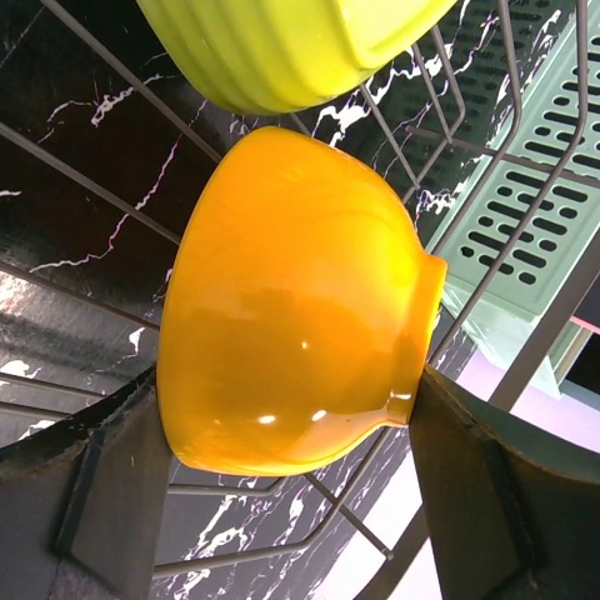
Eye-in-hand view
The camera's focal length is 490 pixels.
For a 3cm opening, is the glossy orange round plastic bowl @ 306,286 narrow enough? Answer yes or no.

no

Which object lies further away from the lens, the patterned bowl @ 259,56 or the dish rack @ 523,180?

the dish rack

